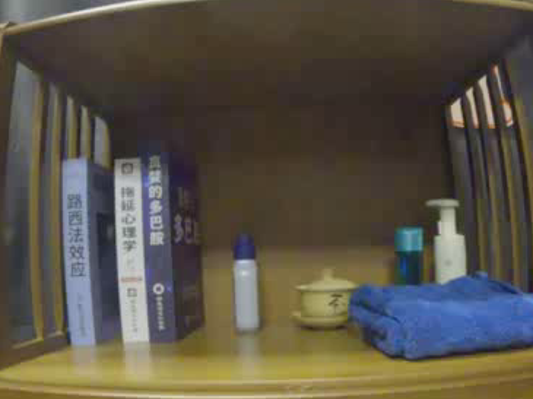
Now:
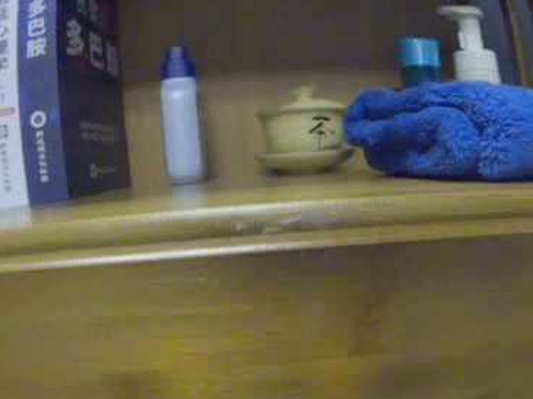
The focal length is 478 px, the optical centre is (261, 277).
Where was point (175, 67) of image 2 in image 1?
[243, 251]
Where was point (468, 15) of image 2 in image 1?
[447, 207]
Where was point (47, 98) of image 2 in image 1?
[164, 275]
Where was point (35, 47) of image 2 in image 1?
[156, 238]
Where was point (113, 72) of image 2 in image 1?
[197, 242]
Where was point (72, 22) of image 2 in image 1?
[177, 216]
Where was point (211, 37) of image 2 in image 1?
[266, 216]
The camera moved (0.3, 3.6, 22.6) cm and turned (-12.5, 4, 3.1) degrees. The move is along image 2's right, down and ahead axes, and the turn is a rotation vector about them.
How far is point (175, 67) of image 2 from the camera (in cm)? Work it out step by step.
Match in image 1: (243, 251)
Lens distortion: too large to triangulate
Depth by eye ≈ 37.3 cm
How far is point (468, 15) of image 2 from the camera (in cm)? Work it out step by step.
Match in image 1: (447, 207)
Lens distortion: too large to triangulate
Depth by eye ≈ 36.9 cm
